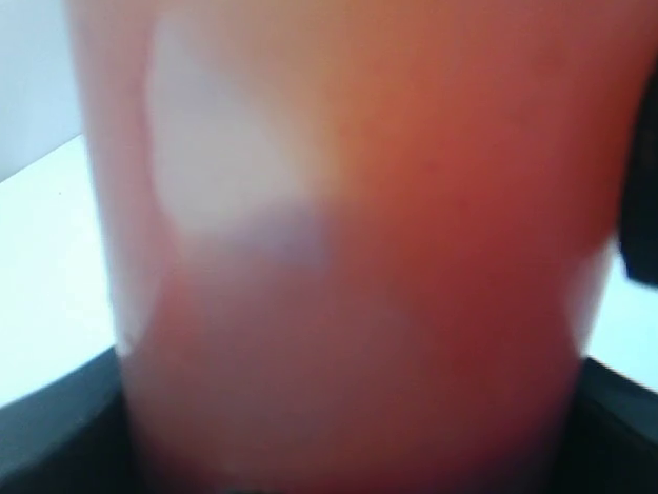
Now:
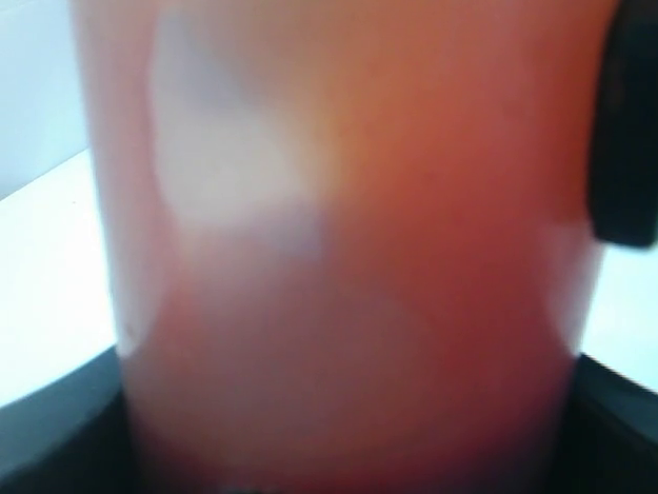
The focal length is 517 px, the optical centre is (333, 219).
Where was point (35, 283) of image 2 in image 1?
[17, 278]
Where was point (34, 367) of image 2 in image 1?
[16, 361]
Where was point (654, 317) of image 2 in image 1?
[635, 300]
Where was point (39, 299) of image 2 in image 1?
[21, 293]
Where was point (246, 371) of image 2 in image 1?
[214, 352]
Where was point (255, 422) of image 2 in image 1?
[224, 404]
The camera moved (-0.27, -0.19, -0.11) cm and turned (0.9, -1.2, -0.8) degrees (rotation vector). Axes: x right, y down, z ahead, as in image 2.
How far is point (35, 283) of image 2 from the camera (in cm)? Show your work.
In image 1: (17, 278)
Lens distortion: small
With the camera's turn undone = (17, 278) rotated by (-0.9, 1.2, 0.8) degrees = (30, 281)
Parallax in x = 30 - 35 = -5 px, too small to triangulate
Depth by eye ≈ 37.4 cm
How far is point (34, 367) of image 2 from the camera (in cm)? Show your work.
In image 1: (16, 361)
Lens distortion: small
With the camera's turn undone = (16, 361) rotated by (-0.9, 1.2, 0.8) degrees = (27, 364)
Parallax in x = 27 - 34 = -7 px, too small to triangulate
Depth by eye ≈ 30.0 cm
